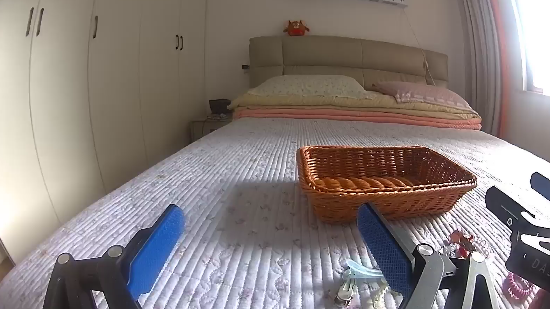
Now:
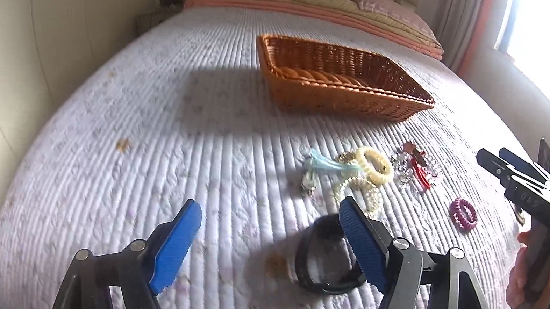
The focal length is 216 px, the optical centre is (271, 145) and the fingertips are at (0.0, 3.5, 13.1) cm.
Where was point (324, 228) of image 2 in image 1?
out of view
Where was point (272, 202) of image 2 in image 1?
out of view
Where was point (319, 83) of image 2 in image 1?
[356, 192]
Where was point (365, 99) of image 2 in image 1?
[406, 199]
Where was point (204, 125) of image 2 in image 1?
[244, 237]
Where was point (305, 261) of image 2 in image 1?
out of view
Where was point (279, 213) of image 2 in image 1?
out of view
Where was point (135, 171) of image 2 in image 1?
[171, 270]
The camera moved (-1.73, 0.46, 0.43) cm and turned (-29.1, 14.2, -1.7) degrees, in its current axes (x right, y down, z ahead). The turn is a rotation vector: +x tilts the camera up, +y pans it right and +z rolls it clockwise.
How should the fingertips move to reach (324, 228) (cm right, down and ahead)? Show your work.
Same point in image 1: out of view, so can't triangulate
Depth: about 15.9 cm
Right of the camera: about 4.2 cm
Down from the camera: about 6.6 cm
Offset = (right, down, depth) - fingertips = (4.2, 6.6, 15.9) - (0.0, 3.5, 13.1) = (4.2, 3.1, 2.8) cm
Would closing now pinch that exact spot? no
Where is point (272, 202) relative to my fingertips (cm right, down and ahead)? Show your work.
Same point in image 1: out of view, so can't triangulate
Depth: about 18.2 cm
Right of the camera = (x - centre x) * depth / focal length = (272 - 271) * 18.2 / 216 = 0.1 cm
Down from the camera = (y - centre y) * depth / focal length = (202 - 145) * 18.2 / 216 = 4.8 cm
Offset = (right, down, depth) - fingertips = (0.1, 4.8, 18.2) - (0.0, 3.5, 13.1) = (0.1, 1.3, 5.1) cm
Would closing now pinch that exact spot? no
